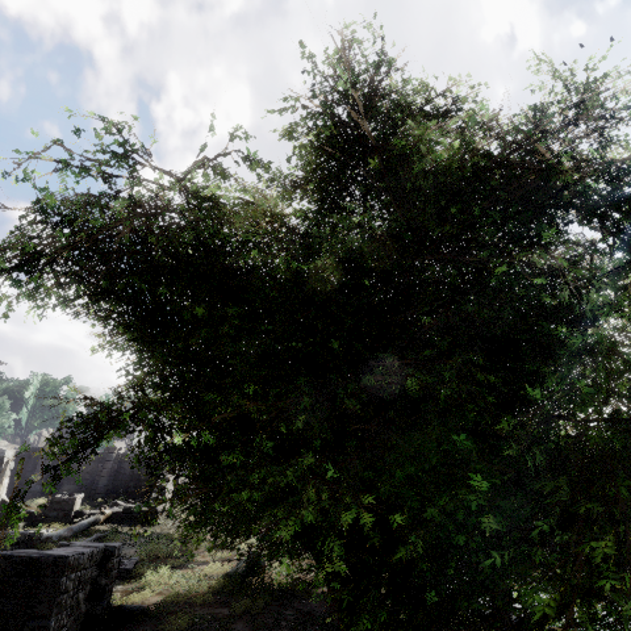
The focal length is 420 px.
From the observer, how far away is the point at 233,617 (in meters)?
12.8

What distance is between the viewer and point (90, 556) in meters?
11.4

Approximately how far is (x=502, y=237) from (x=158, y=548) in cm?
2187

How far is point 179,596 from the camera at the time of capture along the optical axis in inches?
580

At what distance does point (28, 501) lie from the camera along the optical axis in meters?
31.0

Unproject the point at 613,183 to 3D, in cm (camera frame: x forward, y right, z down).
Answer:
(209, 158, -70)

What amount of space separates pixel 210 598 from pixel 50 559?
7757mm

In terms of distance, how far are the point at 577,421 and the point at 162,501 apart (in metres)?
3.80

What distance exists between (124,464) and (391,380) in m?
38.9

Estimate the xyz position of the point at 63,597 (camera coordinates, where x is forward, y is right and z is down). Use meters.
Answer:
(8.82, -4.93, 5.59)

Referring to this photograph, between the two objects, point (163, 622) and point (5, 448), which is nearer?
point (163, 622)

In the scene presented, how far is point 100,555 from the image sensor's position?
487 inches

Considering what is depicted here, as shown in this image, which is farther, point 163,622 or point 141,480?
point 141,480

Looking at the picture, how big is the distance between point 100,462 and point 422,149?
1571 inches

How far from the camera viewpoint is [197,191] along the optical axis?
11.1 ft

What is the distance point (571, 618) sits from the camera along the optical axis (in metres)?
1.48

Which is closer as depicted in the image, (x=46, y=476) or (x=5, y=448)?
(x=5, y=448)

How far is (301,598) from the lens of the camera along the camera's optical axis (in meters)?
14.7

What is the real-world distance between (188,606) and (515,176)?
1598 centimetres

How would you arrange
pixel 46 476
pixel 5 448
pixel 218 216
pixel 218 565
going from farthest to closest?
pixel 46 476, pixel 5 448, pixel 218 565, pixel 218 216

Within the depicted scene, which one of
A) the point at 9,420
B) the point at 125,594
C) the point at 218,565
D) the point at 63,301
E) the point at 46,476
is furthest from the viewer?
the point at 9,420

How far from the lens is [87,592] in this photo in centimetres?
1153

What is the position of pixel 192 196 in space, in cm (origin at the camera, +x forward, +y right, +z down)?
(324, -89, -90)
